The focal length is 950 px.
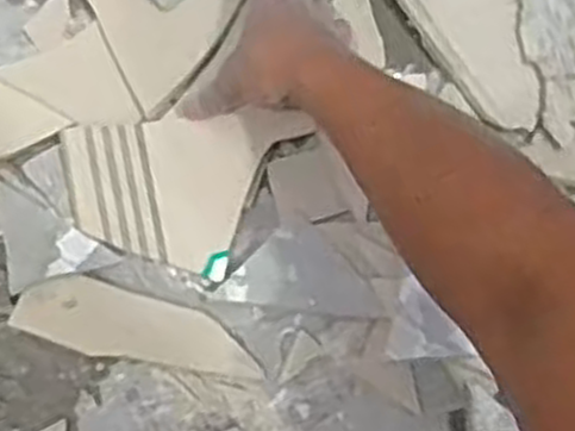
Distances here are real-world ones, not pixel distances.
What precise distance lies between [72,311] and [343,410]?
0.202 metres

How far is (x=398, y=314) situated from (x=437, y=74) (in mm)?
201

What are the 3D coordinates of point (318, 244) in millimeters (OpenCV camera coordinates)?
(22, 21, 685)

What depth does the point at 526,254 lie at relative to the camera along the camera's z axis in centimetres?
40.2

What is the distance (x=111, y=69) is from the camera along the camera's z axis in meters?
0.719

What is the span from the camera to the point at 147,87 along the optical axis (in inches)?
28.01

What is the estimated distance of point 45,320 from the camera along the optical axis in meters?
0.663

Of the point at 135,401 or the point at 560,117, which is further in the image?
the point at 560,117

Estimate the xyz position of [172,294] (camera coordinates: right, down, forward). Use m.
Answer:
(-0.084, 0.058, 0.690)

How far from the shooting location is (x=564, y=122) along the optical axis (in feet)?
2.400

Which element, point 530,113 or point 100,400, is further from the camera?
point 530,113

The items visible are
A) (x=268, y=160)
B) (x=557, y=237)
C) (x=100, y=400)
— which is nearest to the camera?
(x=557, y=237)

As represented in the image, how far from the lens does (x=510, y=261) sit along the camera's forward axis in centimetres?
40.3

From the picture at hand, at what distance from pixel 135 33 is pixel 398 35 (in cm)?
20.7

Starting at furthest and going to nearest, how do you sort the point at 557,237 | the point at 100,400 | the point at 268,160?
1. the point at 268,160
2. the point at 100,400
3. the point at 557,237

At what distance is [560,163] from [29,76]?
41.0 centimetres

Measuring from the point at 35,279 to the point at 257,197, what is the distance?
0.571 ft

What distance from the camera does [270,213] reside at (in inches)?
27.65

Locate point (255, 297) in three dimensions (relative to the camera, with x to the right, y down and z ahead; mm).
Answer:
(-23, 58, 672)

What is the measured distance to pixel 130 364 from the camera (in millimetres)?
667

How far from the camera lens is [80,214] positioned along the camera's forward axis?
68.1 centimetres

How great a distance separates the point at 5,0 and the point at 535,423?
0.554m

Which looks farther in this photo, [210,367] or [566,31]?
[566,31]
